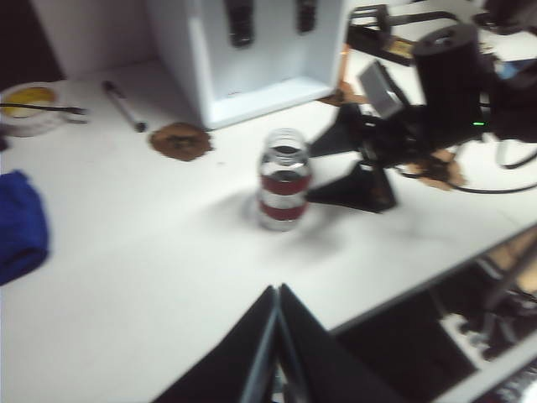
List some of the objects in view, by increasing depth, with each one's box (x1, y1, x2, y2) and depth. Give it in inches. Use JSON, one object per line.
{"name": "blue cloth", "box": [0, 171, 49, 285], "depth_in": 17.9}
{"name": "white open box", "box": [148, 0, 347, 128], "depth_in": 25.5}
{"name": "black marker pen", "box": [102, 81, 148, 133], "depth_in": 26.4}

